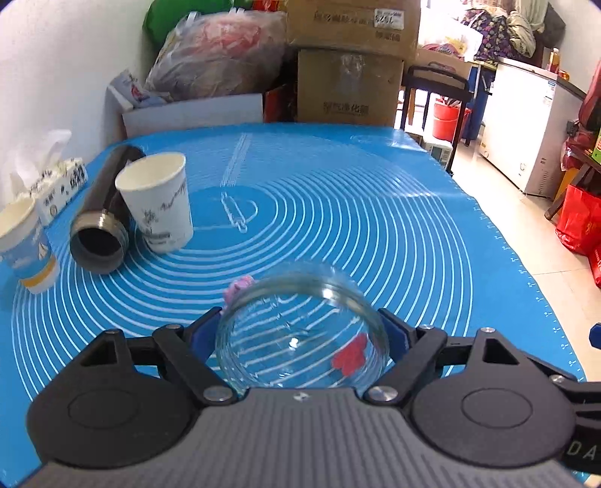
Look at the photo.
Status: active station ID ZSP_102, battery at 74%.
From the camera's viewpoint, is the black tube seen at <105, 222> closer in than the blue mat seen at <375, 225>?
Yes.
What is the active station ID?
ZSP_102
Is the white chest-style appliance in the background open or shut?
Shut
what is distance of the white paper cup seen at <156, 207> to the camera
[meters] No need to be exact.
0.22
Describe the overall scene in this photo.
A black gripper holds a clear round glass object over a table with a blue cover patterned with white curved lines. Paper cups, a dark cylinder and a tissue pack sit on the left, with cardboard boxes and a filled plastic bag at the far end. Behind the table are a dark stool, a white chest-style appliance and red bags on a pale tiled floor.
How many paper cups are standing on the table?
Two
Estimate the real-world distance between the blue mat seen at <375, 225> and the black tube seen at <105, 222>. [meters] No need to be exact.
0.27
